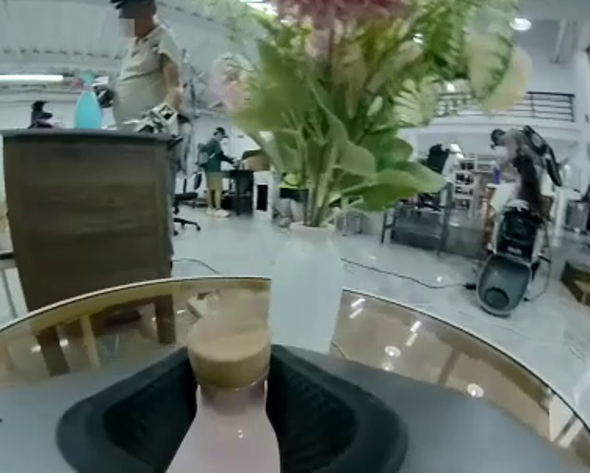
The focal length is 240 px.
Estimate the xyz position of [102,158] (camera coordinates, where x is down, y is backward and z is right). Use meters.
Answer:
(-0.215, -0.483, -0.508)

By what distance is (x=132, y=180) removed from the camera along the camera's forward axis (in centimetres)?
56.4

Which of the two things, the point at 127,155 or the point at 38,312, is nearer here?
the point at 38,312

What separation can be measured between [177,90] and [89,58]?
3728 mm

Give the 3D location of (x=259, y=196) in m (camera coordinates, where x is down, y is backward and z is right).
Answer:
(-0.627, -3.646, -0.549)

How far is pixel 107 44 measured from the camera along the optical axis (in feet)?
7.27

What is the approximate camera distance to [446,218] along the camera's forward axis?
2.53 m

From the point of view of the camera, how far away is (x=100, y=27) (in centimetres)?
181.7

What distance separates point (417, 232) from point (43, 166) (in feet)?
10.01

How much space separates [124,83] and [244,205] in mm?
3516

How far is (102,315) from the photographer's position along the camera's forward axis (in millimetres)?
257

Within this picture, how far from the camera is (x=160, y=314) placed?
1.024ft

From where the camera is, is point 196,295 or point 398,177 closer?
point 398,177

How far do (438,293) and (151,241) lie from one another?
64.98 inches

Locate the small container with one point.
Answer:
(226,453)

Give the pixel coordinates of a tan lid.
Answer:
[229, 346]

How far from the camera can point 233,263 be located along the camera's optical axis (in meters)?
1.70

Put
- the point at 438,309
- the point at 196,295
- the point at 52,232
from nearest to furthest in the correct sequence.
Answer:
the point at 196,295, the point at 52,232, the point at 438,309

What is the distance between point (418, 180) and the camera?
163 mm
